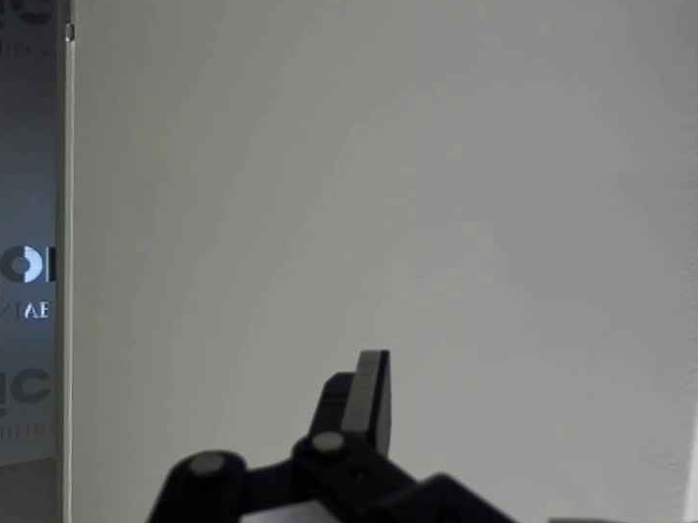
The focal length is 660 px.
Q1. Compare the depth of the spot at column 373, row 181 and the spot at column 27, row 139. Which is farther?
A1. The spot at column 27, row 139.

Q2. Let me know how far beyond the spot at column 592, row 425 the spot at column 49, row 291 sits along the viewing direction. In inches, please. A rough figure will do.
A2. 57 inches.

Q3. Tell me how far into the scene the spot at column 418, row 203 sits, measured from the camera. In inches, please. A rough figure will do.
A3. 11 inches.

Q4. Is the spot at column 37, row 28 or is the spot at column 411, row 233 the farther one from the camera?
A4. The spot at column 37, row 28.

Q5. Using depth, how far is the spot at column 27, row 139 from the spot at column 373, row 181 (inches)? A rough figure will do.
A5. 58 inches.

